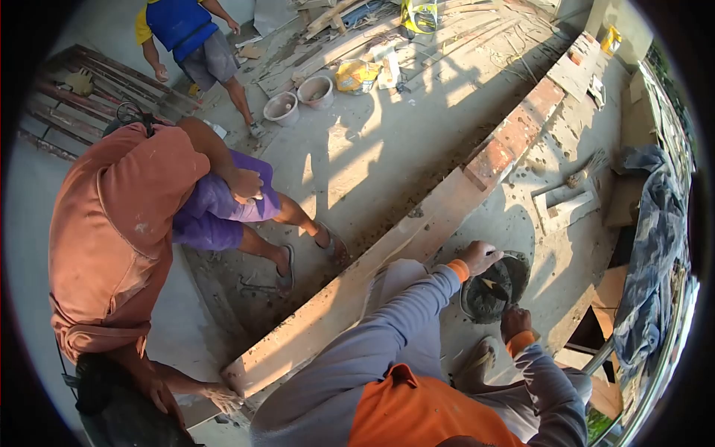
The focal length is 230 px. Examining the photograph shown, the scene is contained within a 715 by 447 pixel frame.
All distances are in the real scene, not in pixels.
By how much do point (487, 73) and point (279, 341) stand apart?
2110 mm

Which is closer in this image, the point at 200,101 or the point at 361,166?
the point at 361,166

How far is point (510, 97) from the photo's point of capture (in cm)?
120.4

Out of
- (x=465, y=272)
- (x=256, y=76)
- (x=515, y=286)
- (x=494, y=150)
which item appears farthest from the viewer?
(x=256, y=76)

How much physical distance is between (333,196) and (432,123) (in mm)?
742

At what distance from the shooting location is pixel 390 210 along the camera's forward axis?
1.139 metres

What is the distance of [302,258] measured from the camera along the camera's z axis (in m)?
1.143

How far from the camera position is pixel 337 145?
1.311m

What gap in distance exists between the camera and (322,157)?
131.1 cm

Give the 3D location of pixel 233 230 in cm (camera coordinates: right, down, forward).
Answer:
(-45.6, 2.2, 75.4)

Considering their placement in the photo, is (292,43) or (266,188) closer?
(266,188)

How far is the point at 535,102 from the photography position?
0.714m

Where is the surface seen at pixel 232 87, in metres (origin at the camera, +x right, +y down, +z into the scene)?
(-0.807, -0.882, 1.113)

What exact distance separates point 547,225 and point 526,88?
1338 millimetres

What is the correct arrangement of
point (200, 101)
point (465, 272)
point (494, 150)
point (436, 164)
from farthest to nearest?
point (200, 101) > point (436, 164) > point (494, 150) > point (465, 272)

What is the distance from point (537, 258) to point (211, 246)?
3.909 feet

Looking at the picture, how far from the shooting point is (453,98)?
1.250 m

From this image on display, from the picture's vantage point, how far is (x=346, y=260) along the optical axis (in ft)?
3.604

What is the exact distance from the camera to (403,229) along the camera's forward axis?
0.688 meters

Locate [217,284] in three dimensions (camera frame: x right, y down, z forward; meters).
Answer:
(-0.871, 0.369, 1.196)

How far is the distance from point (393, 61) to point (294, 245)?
54.76 inches

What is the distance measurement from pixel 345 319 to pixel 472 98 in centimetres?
151.1
